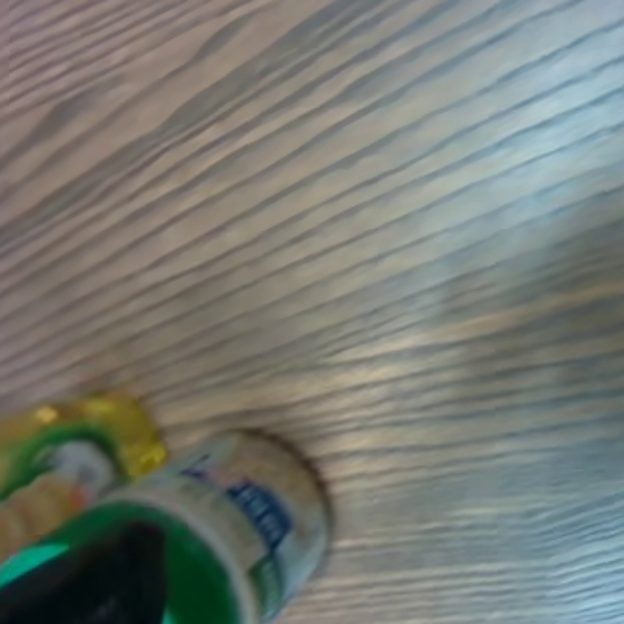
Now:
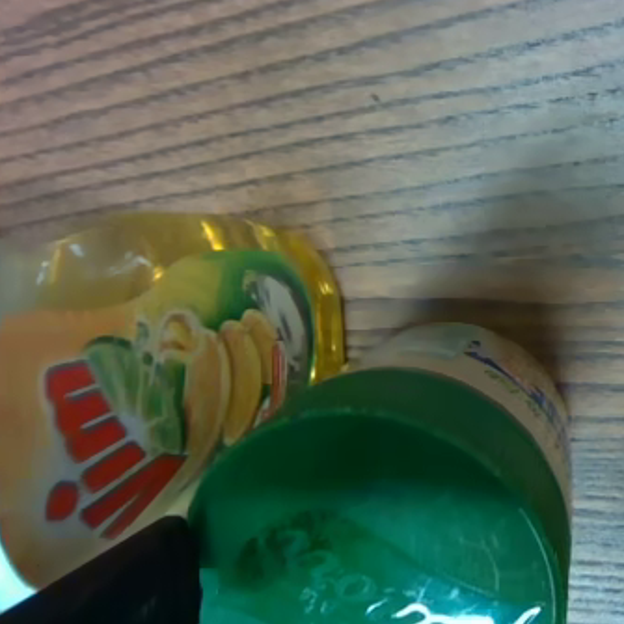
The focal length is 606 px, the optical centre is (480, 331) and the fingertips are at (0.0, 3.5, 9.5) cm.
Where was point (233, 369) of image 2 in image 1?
[26, 520]
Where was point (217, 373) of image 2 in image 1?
[7, 528]
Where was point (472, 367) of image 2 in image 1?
[174, 485]
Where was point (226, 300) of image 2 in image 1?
[15, 477]
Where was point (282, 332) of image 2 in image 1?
[81, 478]
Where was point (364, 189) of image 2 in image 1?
[149, 350]
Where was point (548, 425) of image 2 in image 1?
[237, 517]
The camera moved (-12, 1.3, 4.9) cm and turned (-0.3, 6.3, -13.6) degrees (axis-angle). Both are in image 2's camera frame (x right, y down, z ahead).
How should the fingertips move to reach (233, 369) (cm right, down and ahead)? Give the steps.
In image 1: (26, 520)
Lens distortion: small
Corrected for the turn = (26, 520) rotated by (0.3, -6.3, 13.6) degrees = (-123, 404)
Shift in x = -123 - 233 = -356 px
Pixels from centre = -123 - 480 = -603 px
Depth = (focal length × move right - pixels from centre × move ahead) / shift = (606 × (-12) - (-603) × 4.9) / (-356) = (-7272 - (-2954.7)) / (-356) = -4317.3 / (-356) = 12.1 cm
Right of the camera = (x - centre x) × depth / focal length = (233 - 480) × 12.1 / 606 = -4.9 cm
Down from the camera = (y - centre y) × depth / focal length = (369 - 331) × 12.1 / 606 = 0.8 cm
From the fingertips = (right, down, depth) - fingertips = (-4.9, 0.8, 12.1) - (0.0, 3.5, 9.5) = (-4.9, -2.7, 2.6) cm
Would the fingertips close on that exact spot? no
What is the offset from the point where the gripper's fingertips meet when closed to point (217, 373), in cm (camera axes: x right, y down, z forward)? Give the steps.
In image 1: (7, 528)
Lens distortion: small
Corrected for the turn = (7, 528) rotated by (0.3, -6.3, 13.6) degrees = (-148, 408)
Shift in x = -148 - 217 = -365 px
Pixels from centre = -148 - 480 = -628 px
Depth = (focal length × move right - pixels from centre × move ahead) / shift = (606 × (-12) - (-628) × 4.9) / (-365) = (-7272 - (-3077.2)) / (-365) = -4194.8 / (-365) = 11.5 cm
Right of the camera = (x - centre x) × depth / focal length = (217 - 480) × 11.5 / 606 = -5.0 cm
Down from the camera = (y - centre y) × depth / focal length = (373 - 331) × 11.5 / 606 = 0.8 cm
From the fingertips = (right, down, depth) - fingertips = (-5.0, 0.8, 11.5) - (0.0, 3.5, 9.5) = (-5.0, -2.7, 2.0) cm
Would the fingertips close on that exact spot? no
